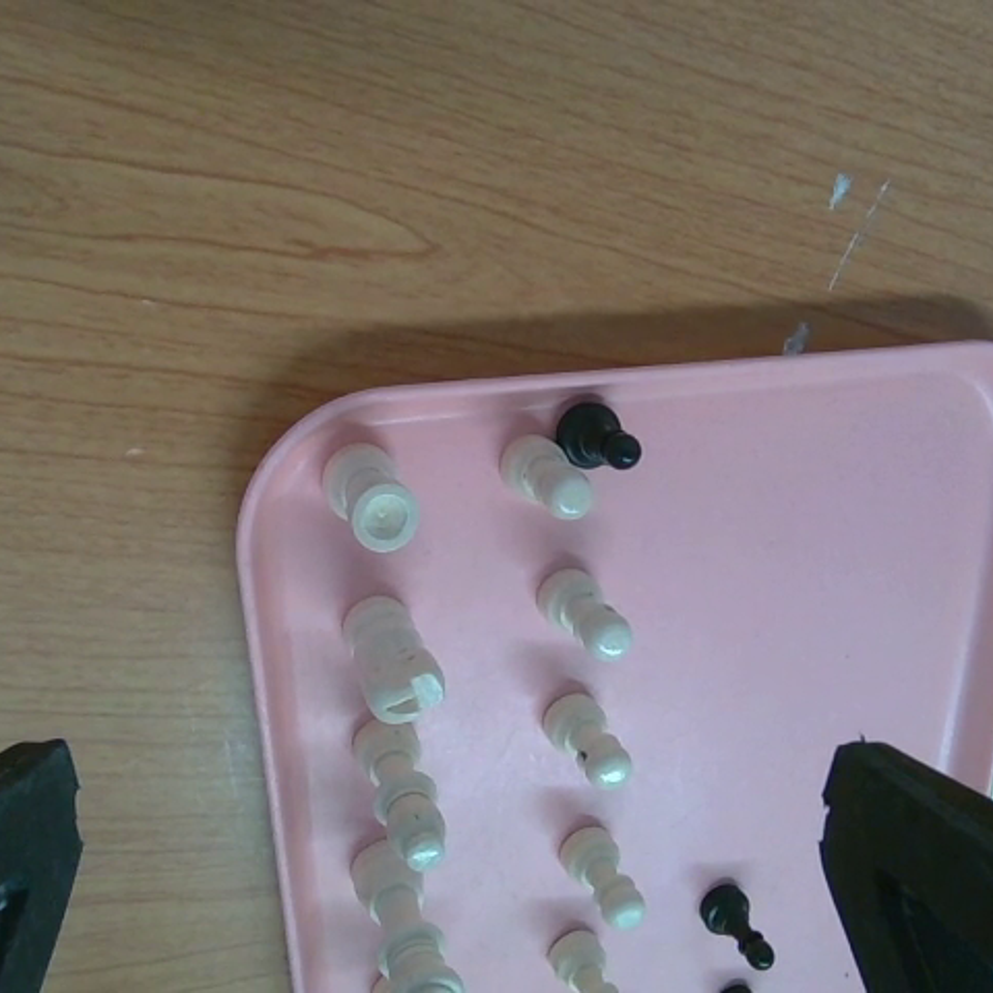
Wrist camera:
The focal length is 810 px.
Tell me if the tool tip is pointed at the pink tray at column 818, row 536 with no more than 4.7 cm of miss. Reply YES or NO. NO.
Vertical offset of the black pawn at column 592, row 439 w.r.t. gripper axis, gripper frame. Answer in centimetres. 0.6 cm up.
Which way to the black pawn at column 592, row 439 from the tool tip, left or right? Right.
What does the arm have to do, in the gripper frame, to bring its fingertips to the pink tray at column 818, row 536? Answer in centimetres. 10.1 cm right, 3.1 cm down and 12.6 cm forward.
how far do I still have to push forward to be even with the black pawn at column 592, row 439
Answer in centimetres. 10.1 cm.
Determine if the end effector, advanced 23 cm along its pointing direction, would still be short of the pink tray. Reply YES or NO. NO.
